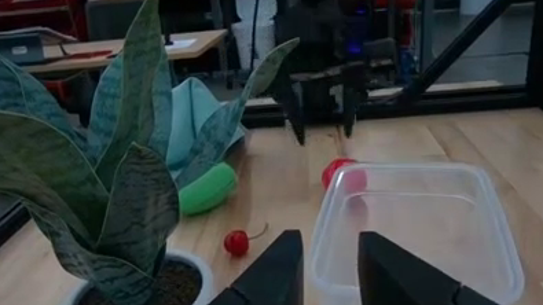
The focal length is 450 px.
the spiky potted plant depth along approach from the fingertips: 9.3 cm.
the spiky potted plant horizontal side vs hand: Left.
